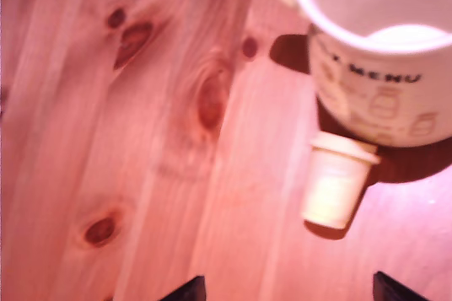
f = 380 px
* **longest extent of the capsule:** 4.3 cm.
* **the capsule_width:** 2.8 cm.
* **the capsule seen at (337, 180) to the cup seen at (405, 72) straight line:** 6.5 cm.
